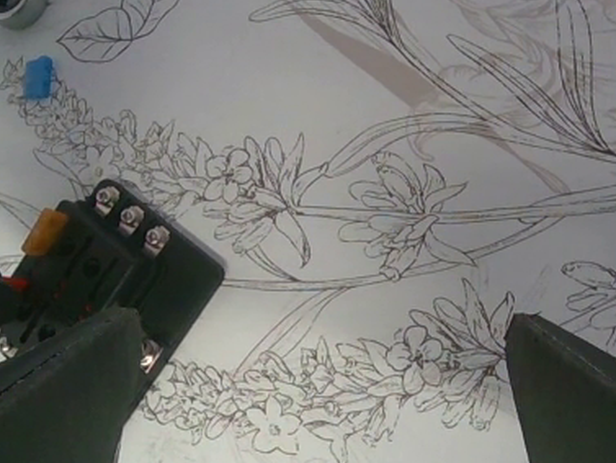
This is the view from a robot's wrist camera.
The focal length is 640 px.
In terms of depth, which comes first from the camera: the spot at column 265, row 391 or the spot at column 90, row 170? Format: JSON
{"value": "spot at column 265, row 391"}
In terms of depth, which comes first from the camera: the spot at column 56, row 62 or the spot at column 2, row 323? Format: JSON
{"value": "spot at column 2, row 323"}
How far is the spot at column 569, row 113 away from the spot at column 2, row 323 (centimeters)? Format: JSON
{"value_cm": 21.2}
Where along the depth axis is the spot at column 569, row 113, counting from the camera (centimeters)? Format: JSON
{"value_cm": 21.3}
